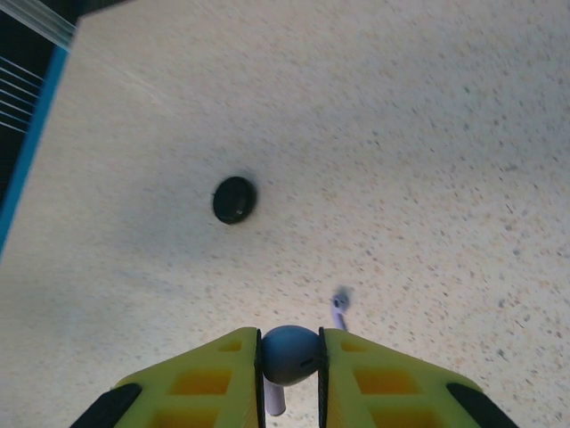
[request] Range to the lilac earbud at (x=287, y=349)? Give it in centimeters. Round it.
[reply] 8 cm.
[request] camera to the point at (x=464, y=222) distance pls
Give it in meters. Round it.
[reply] 0.26 m.
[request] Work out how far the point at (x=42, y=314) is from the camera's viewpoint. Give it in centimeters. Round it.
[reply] 48 cm.
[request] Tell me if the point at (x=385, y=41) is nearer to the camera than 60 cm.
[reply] Yes.
